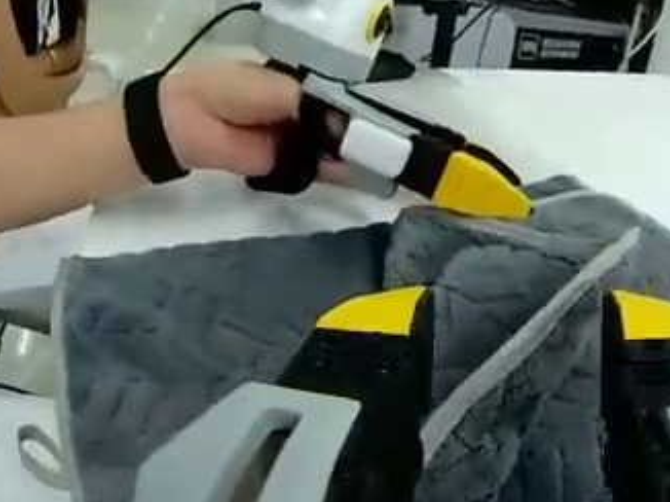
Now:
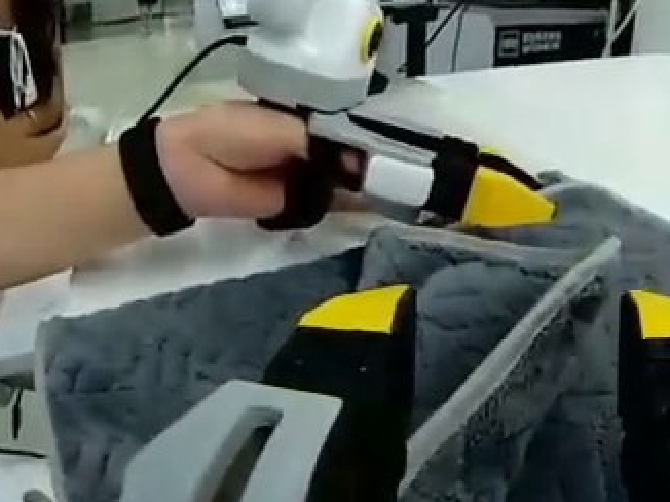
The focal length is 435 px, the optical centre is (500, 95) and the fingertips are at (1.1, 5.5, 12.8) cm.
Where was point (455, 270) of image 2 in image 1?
[480, 250]
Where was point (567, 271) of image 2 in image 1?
[587, 260]
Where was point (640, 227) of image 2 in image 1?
[646, 234]
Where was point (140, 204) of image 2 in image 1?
[139, 153]
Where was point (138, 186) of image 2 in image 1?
[138, 136]
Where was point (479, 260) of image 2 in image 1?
[504, 243]
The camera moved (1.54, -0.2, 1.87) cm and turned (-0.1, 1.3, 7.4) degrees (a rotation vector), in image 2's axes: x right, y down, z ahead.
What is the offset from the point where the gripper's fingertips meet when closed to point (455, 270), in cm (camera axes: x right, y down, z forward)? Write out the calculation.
Same point in image 1: (480, 250)
Lens distortion: too large to triangulate
Estimated depth ≈ 16.6 cm
Right of the camera ≈ -1.8 cm
Down from the camera ≈ 7.1 cm
Offset = (right, down, depth) - fingertips = (-1.8, 7.1, 16.6) - (1.1, 5.5, 12.8) = (-2.9, 1.6, 3.8) cm
Between the fingers? no
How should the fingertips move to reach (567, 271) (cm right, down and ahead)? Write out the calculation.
Same point in image 1: (587, 260)
Lens distortion: too large to triangulate
Estimated depth ≈ 15.4 cm
Right of the camera ≈ 2.5 cm
Down from the camera ≈ 6.7 cm
Offset = (right, down, depth) - fingertips = (2.5, 6.7, 15.4) - (1.1, 5.5, 12.8) = (1.4, 1.2, 2.6) cm
Between the fingers? no
